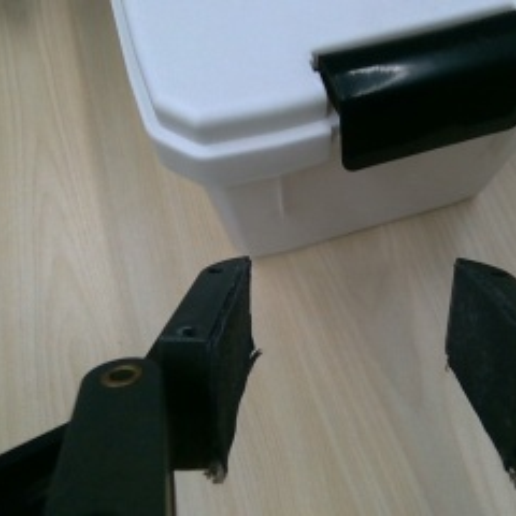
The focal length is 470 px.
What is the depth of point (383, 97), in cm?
14.0
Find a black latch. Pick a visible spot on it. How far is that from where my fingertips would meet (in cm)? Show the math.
Where the fingertips would meet: pixel (341, 285), depth ≈ 11.2 cm
Black latch: pixel (431, 91), depth ≈ 14.2 cm
Ahead = object depth - fingertip depth = 14.2 - 11.2 = 3.0 cm
Right of the fingertips ≈ 3.0 cm
Down from the fingertips ≈ -5.7 cm
Distance = sqrt(ahead^2 + right^2 + down^2) = sqrt(3.0^2 + 3.0^2 + (-5.7)^2) = 7.1 cm
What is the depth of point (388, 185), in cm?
22.4
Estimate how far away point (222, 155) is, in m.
0.14
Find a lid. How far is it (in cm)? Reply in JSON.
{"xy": [233, 102], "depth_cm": 13.7}
